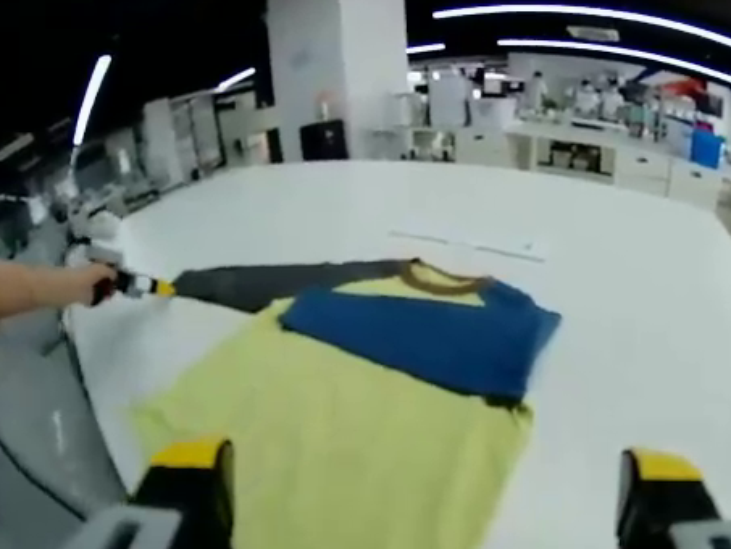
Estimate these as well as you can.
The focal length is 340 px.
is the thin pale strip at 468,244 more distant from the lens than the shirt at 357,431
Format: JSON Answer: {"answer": true}
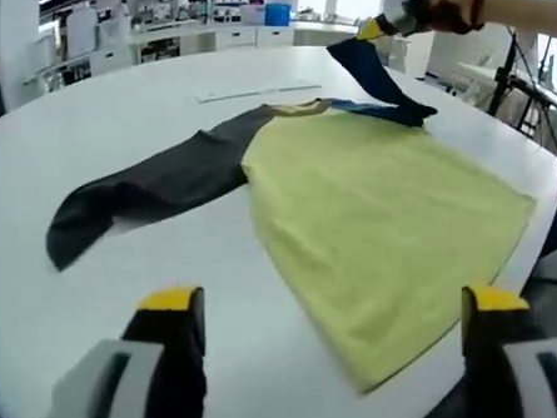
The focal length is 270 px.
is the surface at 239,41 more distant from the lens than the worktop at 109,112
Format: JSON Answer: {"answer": true}
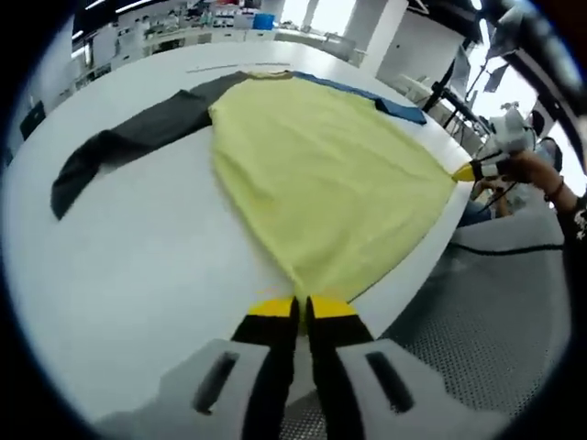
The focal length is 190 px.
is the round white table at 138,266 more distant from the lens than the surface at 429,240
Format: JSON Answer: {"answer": false}
